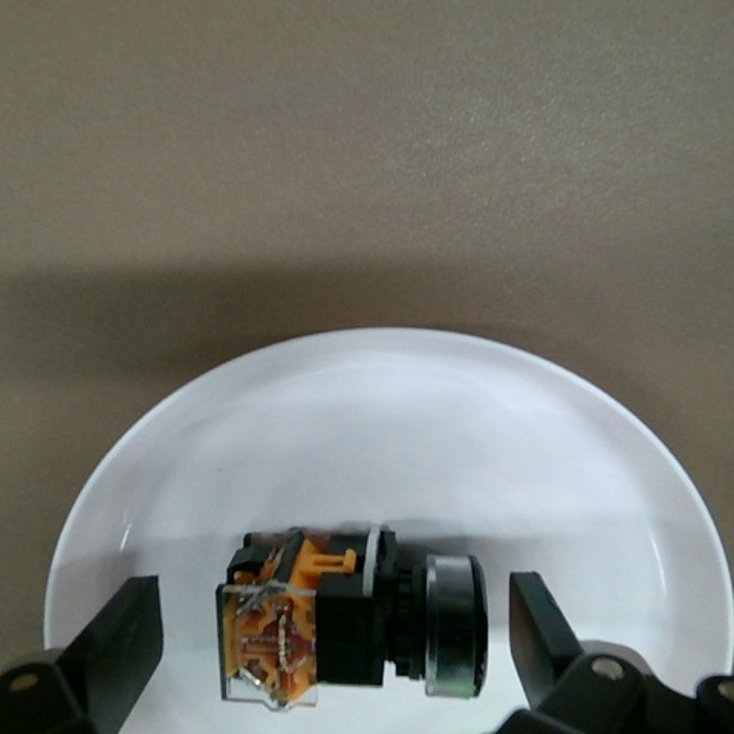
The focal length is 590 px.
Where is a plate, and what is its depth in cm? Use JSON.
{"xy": [464, 442], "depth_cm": 16.1}
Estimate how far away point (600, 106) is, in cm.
14.7
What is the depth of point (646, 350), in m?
0.161
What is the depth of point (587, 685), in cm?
10.0
